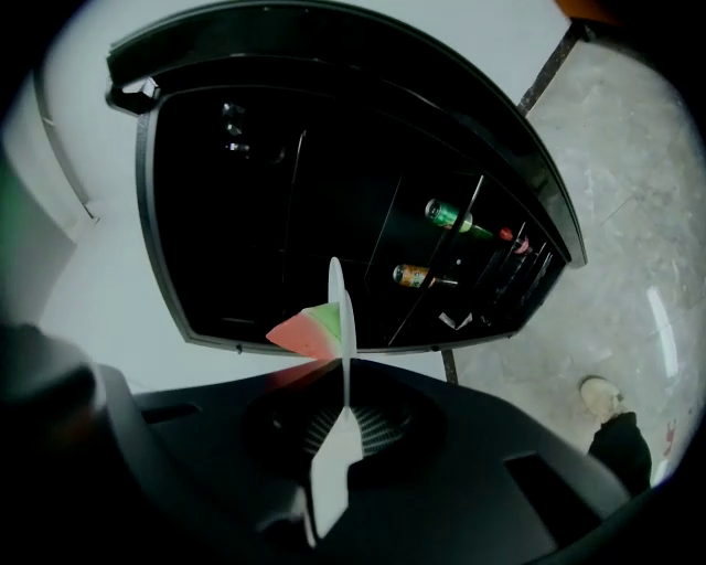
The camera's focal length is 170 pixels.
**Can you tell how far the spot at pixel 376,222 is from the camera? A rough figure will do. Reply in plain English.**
Looking through the camera, the spot at pixel 376,222 is about 0.42 metres away.

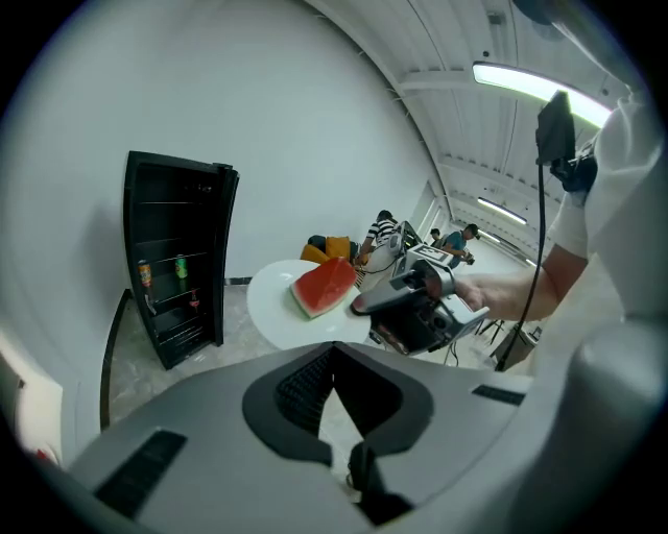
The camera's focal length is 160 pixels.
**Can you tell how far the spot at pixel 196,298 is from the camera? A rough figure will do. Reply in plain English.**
Looking through the camera, the spot at pixel 196,298 is about 0.69 metres away.

